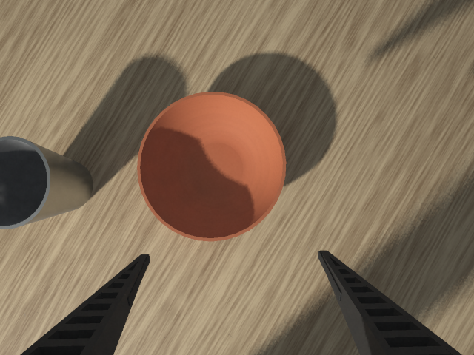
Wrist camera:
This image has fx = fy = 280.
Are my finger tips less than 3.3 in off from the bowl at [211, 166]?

No.

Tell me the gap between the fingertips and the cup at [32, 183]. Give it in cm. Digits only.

25.8

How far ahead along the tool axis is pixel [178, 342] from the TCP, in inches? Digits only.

3.2

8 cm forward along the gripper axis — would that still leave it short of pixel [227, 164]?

Yes.

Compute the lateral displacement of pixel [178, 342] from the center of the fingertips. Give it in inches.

left by 2.3

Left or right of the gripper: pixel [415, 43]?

right

